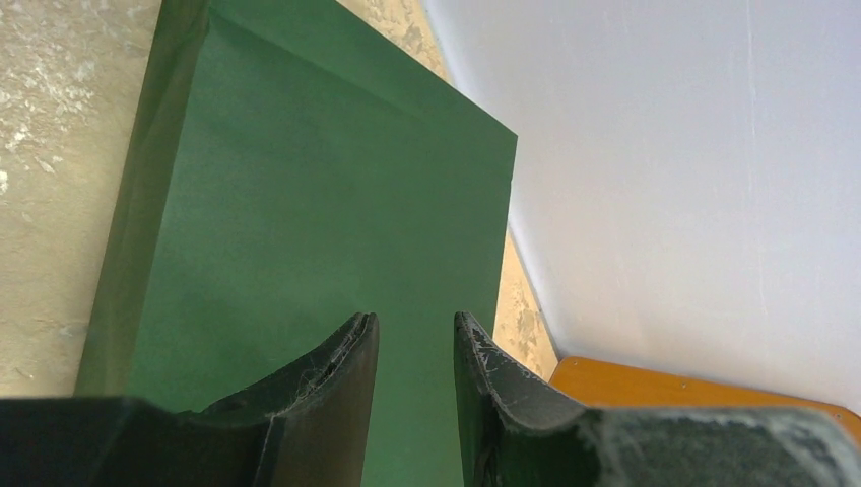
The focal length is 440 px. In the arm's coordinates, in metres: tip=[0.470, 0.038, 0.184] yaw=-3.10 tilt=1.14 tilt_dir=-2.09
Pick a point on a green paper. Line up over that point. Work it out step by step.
Green paper: pixel (312, 202)
Where the gripper would land: (285, 303)
Gap right in the image ≈ 0.012 m
Gap up in the image ≈ 0.048 m
Image right, in the arm's axes = (cos(yaw), sin(yaw)) = (cos(-3.10), sin(-3.10)) = (-0.999, -0.042)
Image up, in the arm's axes = (-sin(yaw), cos(yaw)) = (0.042, -0.999)
Move = gap right × image right + gap up × image up = 0.012 × (-0.999, -0.042) + 0.048 × (0.042, -0.999) = (-0.010, -0.048) m
New position = tip + move = (0.470, 0.038) + (-0.010, -0.048) = (0.460, -0.010) m
Distance to move = √((-0.010)² + (-0.048)²) = 0.049 m
Lined up before the move (within 0.02 m)? 0.049 ≥ 0.02, so no
